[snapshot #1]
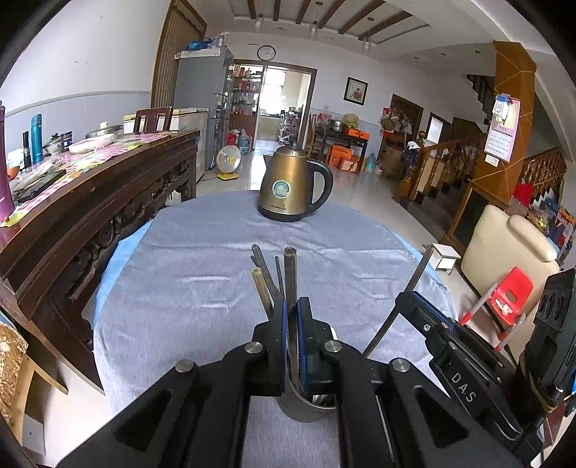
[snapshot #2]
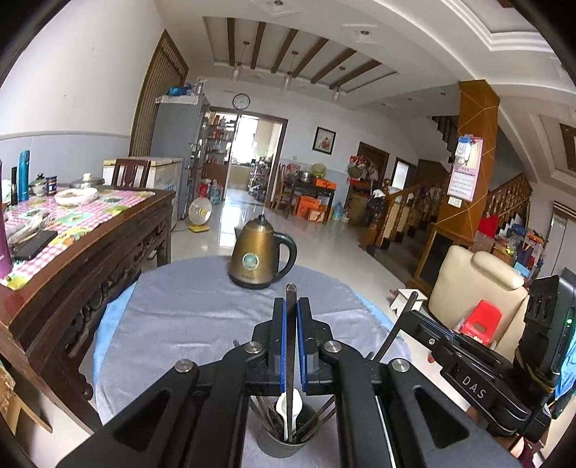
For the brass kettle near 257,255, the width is 20.9 cm.
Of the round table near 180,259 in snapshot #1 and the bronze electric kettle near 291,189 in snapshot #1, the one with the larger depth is the bronze electric kettle.
